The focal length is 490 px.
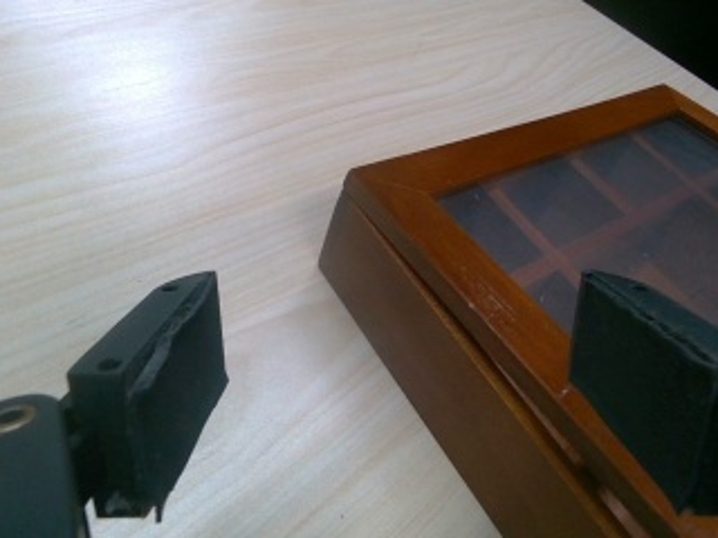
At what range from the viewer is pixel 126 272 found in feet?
0.673

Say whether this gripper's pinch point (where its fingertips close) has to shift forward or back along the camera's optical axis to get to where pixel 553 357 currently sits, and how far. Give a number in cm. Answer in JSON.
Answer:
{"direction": "forward", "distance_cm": 4.2}

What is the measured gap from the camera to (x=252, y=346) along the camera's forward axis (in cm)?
20.0

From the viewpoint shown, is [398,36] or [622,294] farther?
[398,36]

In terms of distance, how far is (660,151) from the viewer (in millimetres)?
276

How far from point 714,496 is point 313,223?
20.4 cm

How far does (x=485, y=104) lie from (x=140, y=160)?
0.249 metres

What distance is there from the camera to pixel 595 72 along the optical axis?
0.454m

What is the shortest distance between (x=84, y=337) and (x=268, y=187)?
0.116 metres

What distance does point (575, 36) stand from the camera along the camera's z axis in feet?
1.617

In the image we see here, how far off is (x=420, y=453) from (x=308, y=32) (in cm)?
30.7

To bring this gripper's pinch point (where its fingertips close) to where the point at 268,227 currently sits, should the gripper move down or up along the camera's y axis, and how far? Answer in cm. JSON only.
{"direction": "up", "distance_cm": 2.8}

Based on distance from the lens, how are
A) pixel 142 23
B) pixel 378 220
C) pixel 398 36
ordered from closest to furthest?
1. pixel 378 220
2. pixel 142 23
3. pixel 398 36

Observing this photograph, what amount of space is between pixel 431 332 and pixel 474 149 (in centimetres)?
9.2

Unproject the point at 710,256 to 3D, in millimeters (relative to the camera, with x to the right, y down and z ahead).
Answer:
(162, -6, 226)

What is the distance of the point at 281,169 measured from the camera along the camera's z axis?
0.875 feet

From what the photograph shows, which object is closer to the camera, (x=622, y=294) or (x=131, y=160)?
(x=622, y=294)

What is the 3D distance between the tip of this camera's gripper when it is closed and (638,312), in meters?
0.051

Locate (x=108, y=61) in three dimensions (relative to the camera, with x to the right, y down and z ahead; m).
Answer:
(-0.148, -0.122, 0.283)

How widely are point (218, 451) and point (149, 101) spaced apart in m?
0.199

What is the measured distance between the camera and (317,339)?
21.0 cm

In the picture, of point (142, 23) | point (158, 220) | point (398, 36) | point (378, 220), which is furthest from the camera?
point (398, 36)

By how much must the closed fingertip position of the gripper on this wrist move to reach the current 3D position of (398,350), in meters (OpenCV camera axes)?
(0.009, 0.026, 0.087)

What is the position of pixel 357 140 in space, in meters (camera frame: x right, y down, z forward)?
(-0.001, -0.079, 0.299)

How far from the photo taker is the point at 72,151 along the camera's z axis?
0.774 feet

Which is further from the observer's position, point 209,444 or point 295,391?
point 295,391

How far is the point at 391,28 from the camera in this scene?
0.400 metres
